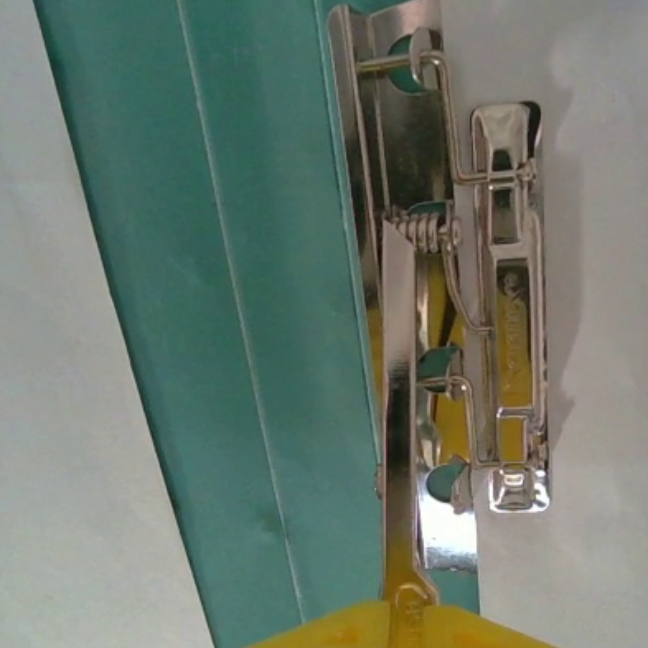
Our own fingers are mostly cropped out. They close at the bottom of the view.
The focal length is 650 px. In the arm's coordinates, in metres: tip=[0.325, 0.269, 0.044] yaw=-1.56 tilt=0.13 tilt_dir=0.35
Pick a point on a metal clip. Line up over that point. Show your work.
Metal clip: at (475, 431)
Going straight down, the gripper lands at: (414, 544)
Offset right in the picture: about 0.010 m
Offset up in the picture: about 0.023 m
Picture right, in the arm's axes = (cos(yaw), sin(yaw)) = (cos(-1.56), sin(-1.56)) = (0.011, -1.000)
Picture up, in the arm's axes = (-sin(yaw), cos(yaw)) = (1.000, 0.011)
Move = offset right * picture right + offset up * picture up = 0.010 * (0.011, -1.000) + 0.023 * (1.000, 0.011) = (0.023, -0.010) m
Target = tip + move = (0.325, 0.269) + (0.023, -0.010) = (0.348, 0.259) m
Distance to move = sqrt(0.023^2 + (-0.010)^2) = 0.025 m
Lined up before the move (within 0.02 m)? 0.025 >= 0.02, so no
